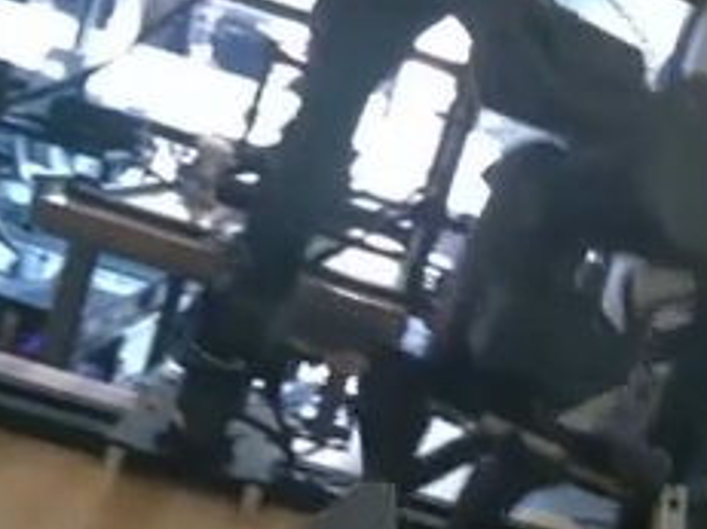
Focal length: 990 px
ok so the surface at (537, 41) and the surface at (65, 236), which one is further away from the camera in this shot

the surface at (65, 236)

What's the depth of the surface at (206, 224) in this frame?

7.6 feet

Measured from the camera, is the surface at (576, 402) farther than the surface at (166, 71)? Yes or no?

no

Hey, which is nearer the camera, the surface at (540, 279) or the surface at (29, 337)?

the surface at (540, 279)

How far apart are the surface at (166, 71) and the surface at (29, 337) in real space, point to point?

6.5 feet

